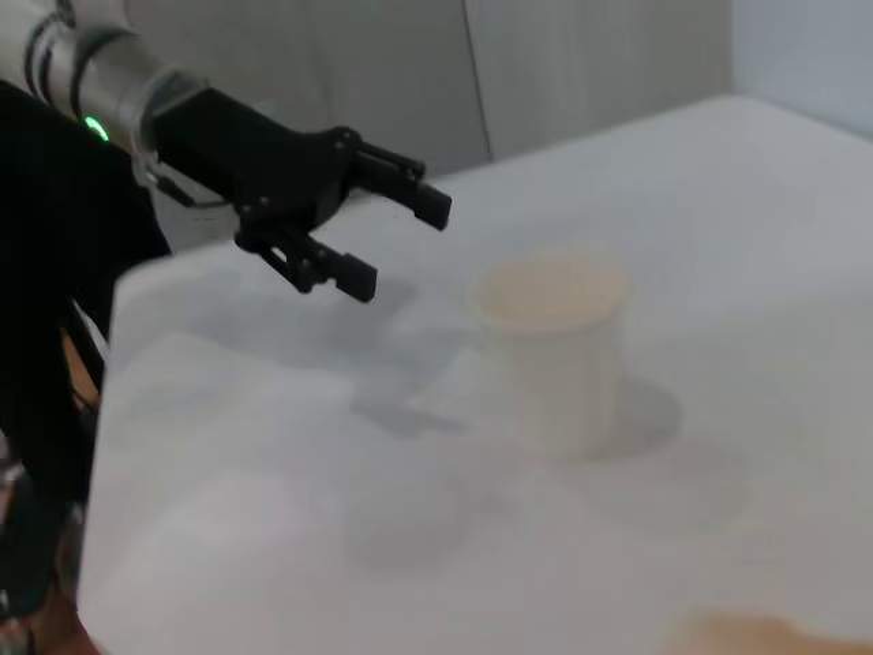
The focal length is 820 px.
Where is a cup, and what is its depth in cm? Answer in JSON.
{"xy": [550, 306], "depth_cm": 40.0}
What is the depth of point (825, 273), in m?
0.503
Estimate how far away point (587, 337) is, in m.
0.360
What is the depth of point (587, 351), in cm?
36.5
